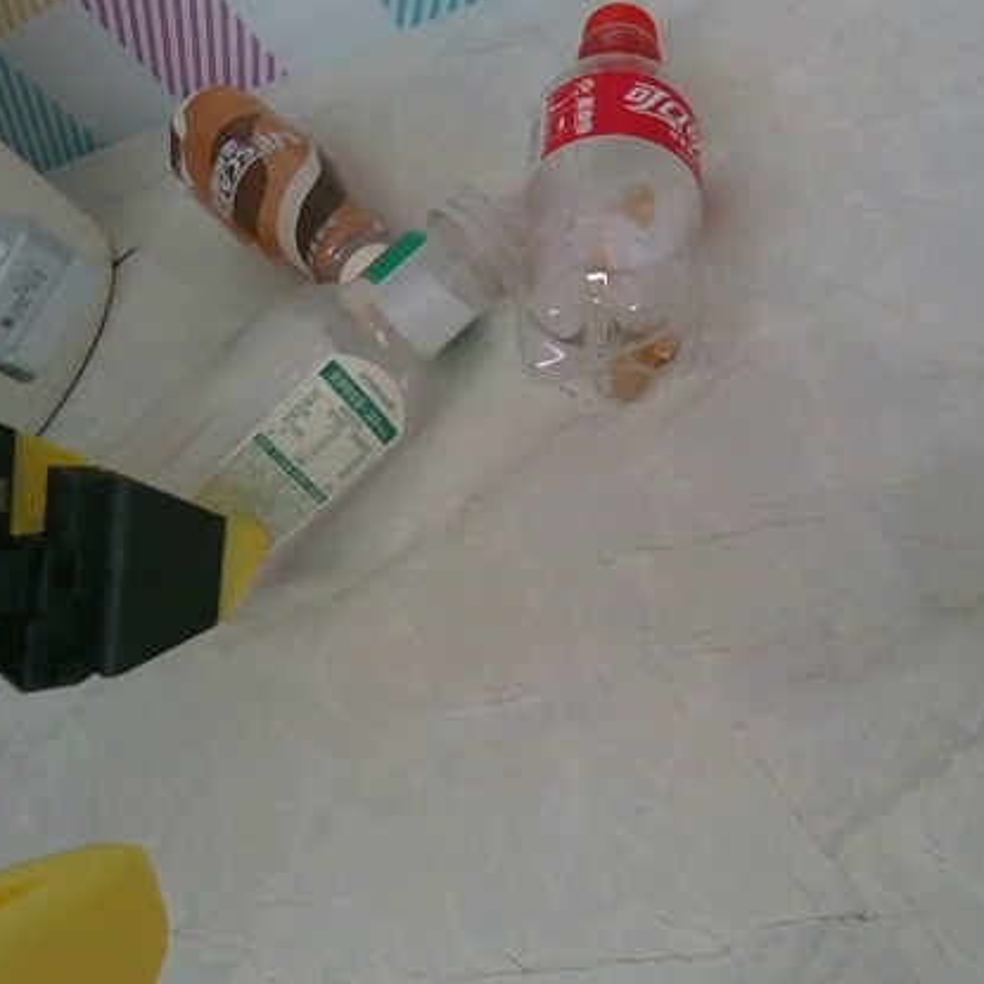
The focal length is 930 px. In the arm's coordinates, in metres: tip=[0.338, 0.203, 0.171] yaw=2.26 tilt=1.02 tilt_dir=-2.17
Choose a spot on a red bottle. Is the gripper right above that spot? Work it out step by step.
Red bottle: pixel (617, 188)
Spot straight below the gripper: (902, 974)
Error right in the picture: about -0.042 m
Error up in the picture: about 0.223 m
Picture right, in the arm's axes = (cos(yaw), sin(yaw)) = (cos(2.26), sin(2.26)) = (-0.636, 0.772)
Picture up, in the arm's axes = (-sin(yaw), cos(yaw)) = (-0.772, -0.636)
Move = error right * picture right + error up * picture up = -0.042 * (-0.636, 0.772) + 0.223 * (-0.772, -0.636) = (-0.145, -0.174) m
Target = tip + move = (0.338, 0.203) + (-0.145, -0.174) = (0.193, 0.029) m
Distance to move = sqrt((-0.145)^2 + (-0.174)^2) = 0.226 m
Lined up (within 0.02 m)? 0.226 >= 0.02, so no
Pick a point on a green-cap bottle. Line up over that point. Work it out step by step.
Green-cap bottle: pixel (316, 444)
Spot straight below the gripper: (902, 974)
Error right in the picture: about -0.165 m
Error up in the picture: about 0.170 m
Picture right, in the arm's axes = (cos(yaw), sin(yaw)) = (cos(2.26), sin(2.26)) = (-0.636, 0.772)
Picture up, in the arm's axes = (-sin(yaw), cos(yaw)) = (-0.772, -0.636)
Move = error right * picture right + error up * picture up = -0.165 * (-0.636, 0.772) + 0.170 * (-0.772, -0.636) = (-0.026, -0.236) m
Target = tip + move = (0.338, 0.203) + (-0.026, -0.236) = (0.312, -0.033) m
Distance to move = sqrt((-0.026)^2 + (-0.236)^2) = 0.237 m
Already lined up (within 0.02 m)? 0.237 >= 0.02, so no
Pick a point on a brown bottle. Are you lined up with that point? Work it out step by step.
Brown bottle: pixel (250, 164)
Spot straight below the gripper: (902, 974)
Error right in the picture: about -0.214 m
Error up in the picture: about 0.320 m
Picture right, in the arm's axes = (cos(yaw), sin(yaw)) = (cos(2.26), sin(2.26)) = (-0.636, 0.772)
Picture up, in the arm's axes = (-sin(yaw), cos(yaw)) = (-0.772, -0.636)
Move = error right * picture right + error up * picture up = -0.214 * (-0.636, 0.772) + 0.320 * (-0.772, -0.636) = (-0.111, -0.369) m
Target = tip + move = (0.338, 0.203) + (-0.111, -0.369) = (0.227, -0.166) m
Distance to move = sqrt((-0.111)^2 + (-0.369)^2) = 0.385 m
Lined up (within 0.02 m)? 0.385 >= 0.02, so no
